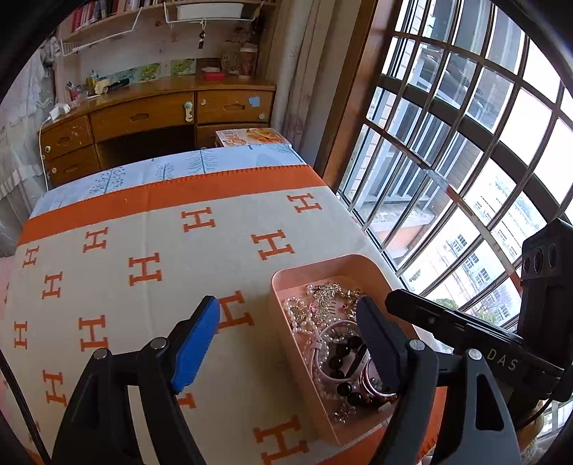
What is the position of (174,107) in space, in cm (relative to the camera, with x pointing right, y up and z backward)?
(-45.4, 55.6, -69.8)

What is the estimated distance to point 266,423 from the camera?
0.156 metres

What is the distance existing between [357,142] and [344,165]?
0.128 m

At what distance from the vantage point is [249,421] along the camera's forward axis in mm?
155

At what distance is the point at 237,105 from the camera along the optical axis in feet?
2.598

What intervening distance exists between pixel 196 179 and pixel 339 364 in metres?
0.364

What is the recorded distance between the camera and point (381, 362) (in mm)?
71

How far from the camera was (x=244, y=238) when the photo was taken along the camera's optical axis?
29.7 cm

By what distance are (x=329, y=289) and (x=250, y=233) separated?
132mm

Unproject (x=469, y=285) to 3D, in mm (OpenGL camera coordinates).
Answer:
(502, -118, -435)

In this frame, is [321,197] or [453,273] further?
[453,273]

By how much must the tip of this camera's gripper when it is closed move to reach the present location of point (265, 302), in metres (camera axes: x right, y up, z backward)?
(-0.022, -0.033, -0.112)

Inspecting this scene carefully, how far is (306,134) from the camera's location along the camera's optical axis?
36.95 inches

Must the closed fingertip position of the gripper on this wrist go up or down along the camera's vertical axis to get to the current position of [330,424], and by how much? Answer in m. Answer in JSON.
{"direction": "down", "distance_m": 0.108}

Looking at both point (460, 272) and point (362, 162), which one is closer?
point (460, 272)

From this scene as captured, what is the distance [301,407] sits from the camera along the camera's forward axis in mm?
171

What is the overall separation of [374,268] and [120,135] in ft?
3.450

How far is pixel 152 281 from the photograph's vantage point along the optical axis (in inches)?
8.99

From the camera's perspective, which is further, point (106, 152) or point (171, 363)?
point (106, 152)

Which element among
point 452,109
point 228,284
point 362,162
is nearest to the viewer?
point 228,284

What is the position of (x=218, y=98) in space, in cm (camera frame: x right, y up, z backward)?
(-27.5, 60.0, -73.9)

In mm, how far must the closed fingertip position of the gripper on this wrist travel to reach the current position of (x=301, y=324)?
108

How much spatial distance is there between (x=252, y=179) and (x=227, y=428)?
37.5 centimetres

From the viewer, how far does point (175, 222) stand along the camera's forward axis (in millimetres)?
294

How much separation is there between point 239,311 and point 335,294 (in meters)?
0.113

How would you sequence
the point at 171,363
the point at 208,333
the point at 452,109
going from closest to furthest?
the point at 171,363
the point at 208,333
the point at 452,109

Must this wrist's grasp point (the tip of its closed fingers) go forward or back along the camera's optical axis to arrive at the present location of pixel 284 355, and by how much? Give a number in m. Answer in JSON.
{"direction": "forward", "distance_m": 0.076}
